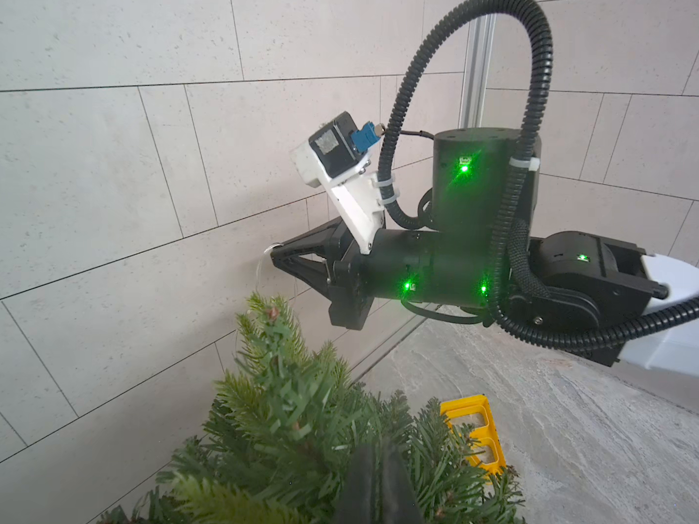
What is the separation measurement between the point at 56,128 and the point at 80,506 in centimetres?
35.7

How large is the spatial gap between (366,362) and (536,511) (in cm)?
33.2

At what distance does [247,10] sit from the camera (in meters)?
0.33

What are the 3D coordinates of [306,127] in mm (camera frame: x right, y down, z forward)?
(-51, -153, 411)

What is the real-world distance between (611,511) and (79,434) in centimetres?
62.1

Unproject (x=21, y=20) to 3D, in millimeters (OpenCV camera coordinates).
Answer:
(-219, -154, 246)

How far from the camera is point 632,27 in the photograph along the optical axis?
450 mm

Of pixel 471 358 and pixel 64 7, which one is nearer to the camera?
pixel 64 7

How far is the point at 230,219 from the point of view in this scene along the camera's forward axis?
388mm

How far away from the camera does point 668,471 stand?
422 mm

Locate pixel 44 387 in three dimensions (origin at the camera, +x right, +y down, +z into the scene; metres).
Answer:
(-0.272, 0.106, 0.321)

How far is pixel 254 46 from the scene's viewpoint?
1.126ft

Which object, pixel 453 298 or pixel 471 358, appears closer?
pixel 453 298

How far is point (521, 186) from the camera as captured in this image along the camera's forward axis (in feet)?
0.59

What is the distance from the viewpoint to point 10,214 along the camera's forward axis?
0.28 meters

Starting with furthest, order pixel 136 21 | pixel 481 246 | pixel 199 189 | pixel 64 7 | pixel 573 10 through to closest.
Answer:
pixel 573 10, pixel 199 189, pixel 136 21, pixel 64 7, pixel 481 246

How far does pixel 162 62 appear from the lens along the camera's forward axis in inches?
11.84

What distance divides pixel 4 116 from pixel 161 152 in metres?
0.10

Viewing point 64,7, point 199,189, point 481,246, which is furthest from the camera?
point 199,189

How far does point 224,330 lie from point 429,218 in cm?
30.4

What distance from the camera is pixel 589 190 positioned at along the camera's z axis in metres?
0.55

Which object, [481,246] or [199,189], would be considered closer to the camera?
[481,246]

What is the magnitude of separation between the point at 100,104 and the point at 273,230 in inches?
7.69
